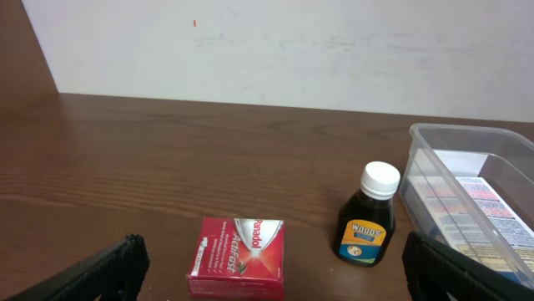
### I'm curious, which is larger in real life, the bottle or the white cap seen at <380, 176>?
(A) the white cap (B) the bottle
(B)

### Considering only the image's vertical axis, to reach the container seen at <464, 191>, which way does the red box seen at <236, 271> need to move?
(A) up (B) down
(A)

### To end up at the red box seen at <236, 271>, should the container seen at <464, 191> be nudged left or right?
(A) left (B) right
(A)

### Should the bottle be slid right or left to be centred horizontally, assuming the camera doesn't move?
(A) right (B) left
(B)

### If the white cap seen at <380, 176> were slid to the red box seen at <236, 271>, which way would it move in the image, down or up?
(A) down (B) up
(A)

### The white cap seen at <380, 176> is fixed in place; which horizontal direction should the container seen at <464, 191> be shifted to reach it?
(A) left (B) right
(A)

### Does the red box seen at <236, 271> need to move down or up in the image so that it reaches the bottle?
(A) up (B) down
(A)

